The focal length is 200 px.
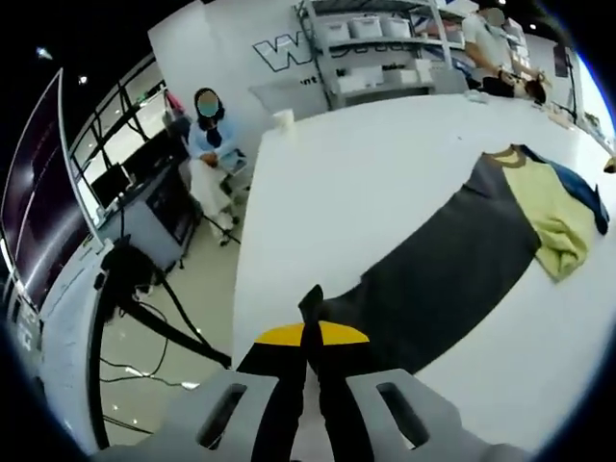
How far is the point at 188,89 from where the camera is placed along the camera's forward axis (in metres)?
1.561

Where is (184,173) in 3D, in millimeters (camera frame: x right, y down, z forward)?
(-1250, -556, 1668)

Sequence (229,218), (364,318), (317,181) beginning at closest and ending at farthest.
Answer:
(364,318) < (317,181) < (229,218)

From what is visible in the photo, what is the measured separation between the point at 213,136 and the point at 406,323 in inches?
70.41

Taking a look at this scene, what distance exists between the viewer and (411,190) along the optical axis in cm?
25.9

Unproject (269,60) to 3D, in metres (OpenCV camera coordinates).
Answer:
(-0.493, -1.959, 1.707)

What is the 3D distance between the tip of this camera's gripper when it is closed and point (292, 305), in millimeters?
69

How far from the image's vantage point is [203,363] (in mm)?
894

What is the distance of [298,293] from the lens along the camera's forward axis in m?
0.196

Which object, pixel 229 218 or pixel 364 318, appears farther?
pixel 229 218

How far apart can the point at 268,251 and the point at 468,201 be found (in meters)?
0.270

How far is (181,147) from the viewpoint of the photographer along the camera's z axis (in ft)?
5.475

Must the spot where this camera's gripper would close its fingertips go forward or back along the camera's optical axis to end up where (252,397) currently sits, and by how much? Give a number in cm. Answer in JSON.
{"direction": "back", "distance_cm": 7.9}

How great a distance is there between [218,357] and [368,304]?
503 mm

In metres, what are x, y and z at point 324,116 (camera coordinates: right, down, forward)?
(0.053, -0.465, 0.745)

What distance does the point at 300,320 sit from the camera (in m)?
0.173

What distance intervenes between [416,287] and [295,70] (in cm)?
256.6

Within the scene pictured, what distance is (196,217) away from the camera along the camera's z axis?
6.546ft

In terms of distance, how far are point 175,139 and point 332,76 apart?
5.488 feet

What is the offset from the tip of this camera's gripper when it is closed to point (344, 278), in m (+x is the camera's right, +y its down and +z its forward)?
(0.034, -0.004, 0.069)

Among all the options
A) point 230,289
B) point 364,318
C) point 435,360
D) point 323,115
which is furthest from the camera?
point 230,289

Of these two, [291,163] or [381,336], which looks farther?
[291,163]

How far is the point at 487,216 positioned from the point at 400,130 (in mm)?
345

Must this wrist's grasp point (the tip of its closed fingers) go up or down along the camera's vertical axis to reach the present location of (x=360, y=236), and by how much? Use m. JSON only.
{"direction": "up", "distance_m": 0.044}

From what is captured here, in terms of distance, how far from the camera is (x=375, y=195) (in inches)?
10.71

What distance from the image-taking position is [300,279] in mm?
208

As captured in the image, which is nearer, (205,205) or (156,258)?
(205,205)
